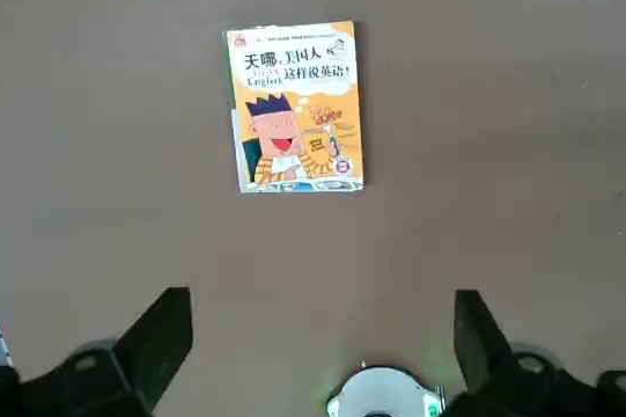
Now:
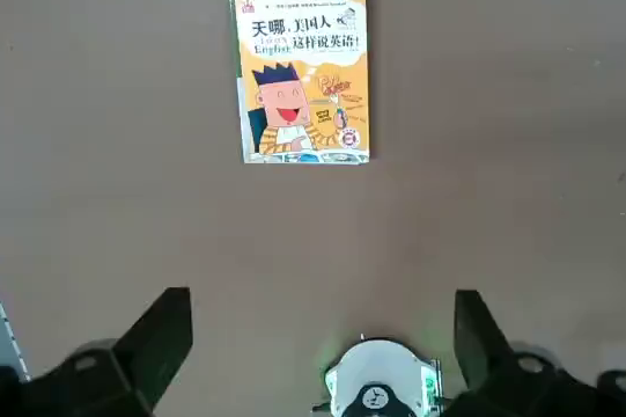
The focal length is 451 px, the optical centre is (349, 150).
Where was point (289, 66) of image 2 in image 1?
[282, 97]
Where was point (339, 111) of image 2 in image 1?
[332, 140]
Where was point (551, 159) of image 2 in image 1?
[545, 181]
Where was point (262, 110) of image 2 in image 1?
[256, 141]
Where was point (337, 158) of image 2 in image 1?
[331, 185]
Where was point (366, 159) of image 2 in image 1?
[360, 186]
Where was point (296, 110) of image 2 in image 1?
[290, 140]
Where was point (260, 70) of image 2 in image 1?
[254, 101]
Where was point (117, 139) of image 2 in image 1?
[115, 172]
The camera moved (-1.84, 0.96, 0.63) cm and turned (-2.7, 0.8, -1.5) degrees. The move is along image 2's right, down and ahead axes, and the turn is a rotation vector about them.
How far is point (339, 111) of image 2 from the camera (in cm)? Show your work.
Same point in image 1: (332, 140)
Lens distortion: small
With the camera's turn undone = (332, 140) rotated by (2.7, -0.8, 1.5) degrees = (326, 118)
Disparity in x = 326 - 339 = -13 px
Pixels from centre = 326 - 349 = -23 px
Depth = (focal length * move right - pixels from centre * move ahead) / disparity = (451 * (-1.84) - (-23) * 0.63) / (-13) = (-829.84 - (-14.49)) / (-13) = -815.35 / (-13) = 62.7 cm
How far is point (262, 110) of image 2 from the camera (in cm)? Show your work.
Same point in image 1: (256, 141)
Lens distortion: small
With the camera's turn undone = (256, 141) rotated by (2.7, -0.8, 1.5) degrees = (250, 117)
Disparity in x = 250 - 262 = -12 px
Pixels from centre = 250 - 349 = -99 px
Depth = (focal length * move right - pixels from centre * move ahead) / disparity = (451 * (-1.84) - (-99) * 0.63) / (-12) = (-829.84 - (-62.37)) / (-12) = -767.47 / (-12) = 64.0 cm
